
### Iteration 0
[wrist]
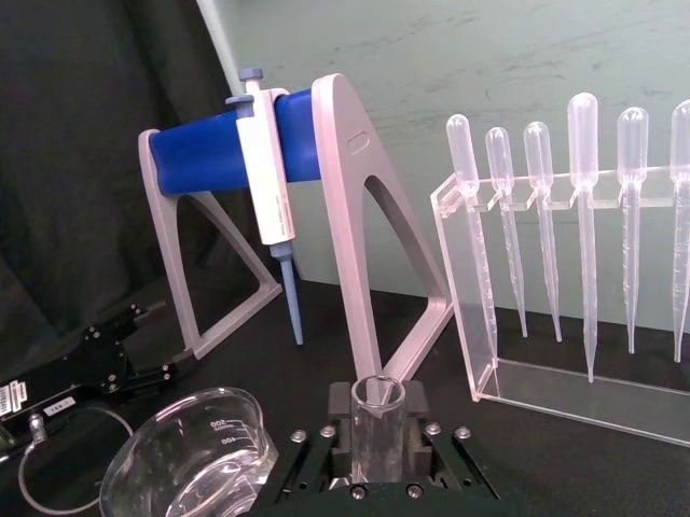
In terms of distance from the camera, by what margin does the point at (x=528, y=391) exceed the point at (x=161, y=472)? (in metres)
0.079 metres.
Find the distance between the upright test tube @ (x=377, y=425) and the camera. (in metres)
0.132 metres.
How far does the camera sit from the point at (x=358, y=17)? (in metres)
0.684 metres.
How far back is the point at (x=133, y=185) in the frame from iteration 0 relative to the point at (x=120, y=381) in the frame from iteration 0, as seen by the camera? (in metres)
0.436 metres.

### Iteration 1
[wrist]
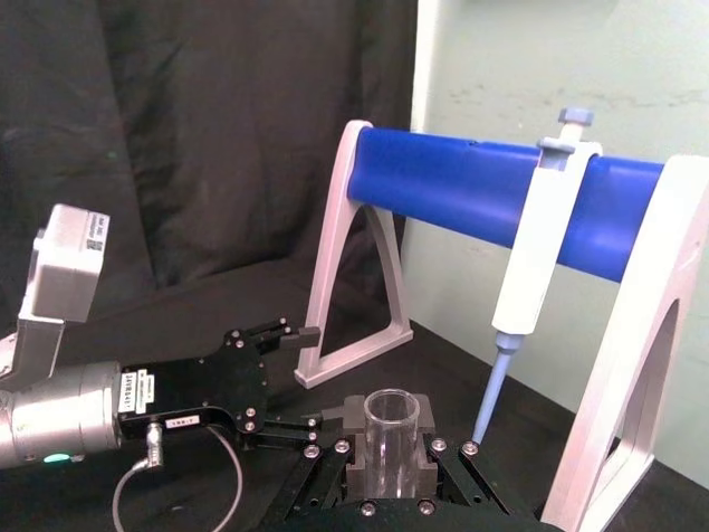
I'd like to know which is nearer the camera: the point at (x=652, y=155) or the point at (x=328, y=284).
The point at (x=328, y=284).
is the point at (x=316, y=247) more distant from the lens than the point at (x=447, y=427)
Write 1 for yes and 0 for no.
1
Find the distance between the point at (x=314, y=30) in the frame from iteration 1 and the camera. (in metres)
0.685 metres.
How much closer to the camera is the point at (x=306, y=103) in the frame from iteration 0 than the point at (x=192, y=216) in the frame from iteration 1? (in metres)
0.384 metres.
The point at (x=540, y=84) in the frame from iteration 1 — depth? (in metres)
0.675 metres.
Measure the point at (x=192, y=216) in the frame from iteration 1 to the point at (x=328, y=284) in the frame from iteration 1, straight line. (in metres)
0.351 metres.
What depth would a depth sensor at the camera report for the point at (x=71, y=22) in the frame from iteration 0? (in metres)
0.675 metres.
